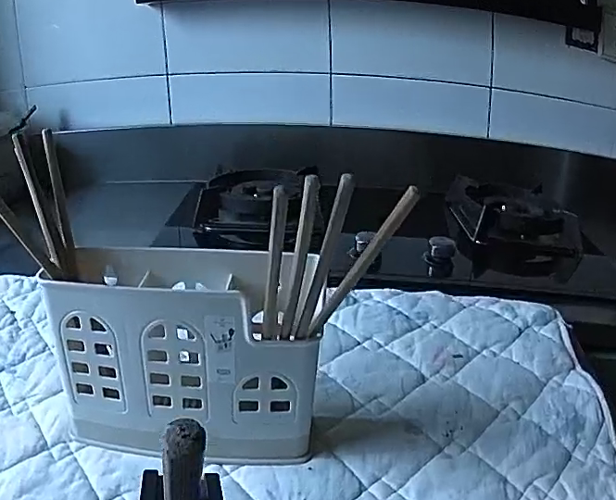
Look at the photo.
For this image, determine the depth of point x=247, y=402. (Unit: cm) 37.8 cm
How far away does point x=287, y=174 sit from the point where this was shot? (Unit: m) 1.006 m
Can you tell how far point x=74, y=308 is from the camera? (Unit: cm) 35.4 cm
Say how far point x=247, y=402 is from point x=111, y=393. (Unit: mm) 99 mm
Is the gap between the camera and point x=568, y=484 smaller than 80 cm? yes
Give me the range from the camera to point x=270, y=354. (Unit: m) 0.364 m
